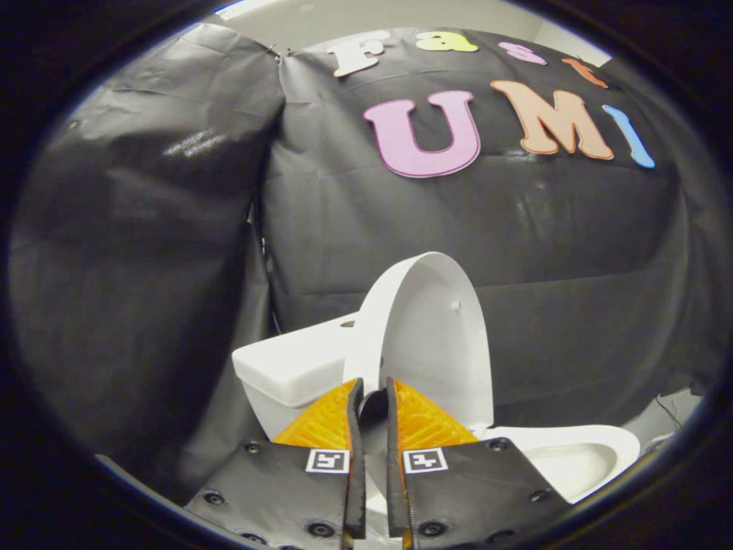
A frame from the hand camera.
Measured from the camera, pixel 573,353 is 455 mm away.
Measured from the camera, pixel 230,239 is 506 mm away.
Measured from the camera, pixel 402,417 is 93 mm away.
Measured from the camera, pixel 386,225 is 585 mm away.
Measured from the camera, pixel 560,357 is 466 mm away.
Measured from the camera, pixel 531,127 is 419 mm away.
